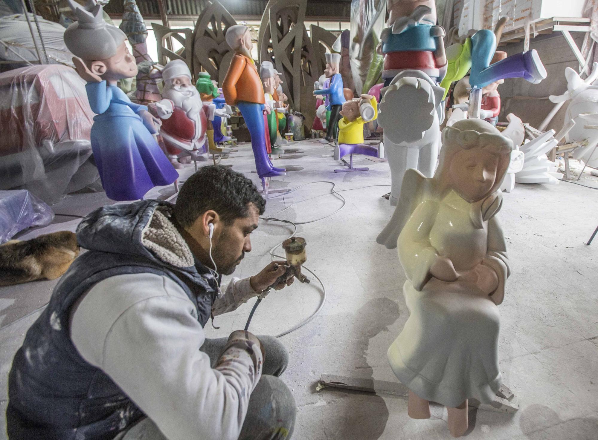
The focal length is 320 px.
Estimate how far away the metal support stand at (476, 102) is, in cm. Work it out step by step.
Edge pixels: (476, 87), (473, 118)
Real size ≈ 26.8 cm
Apparent size = √((476 − 473)² + (118 − 87)²) = 31 px
Distance from the camera = focal length × real size ÷ apparent size = 320 × 26.8 ÷ 31 = 276.6 cm
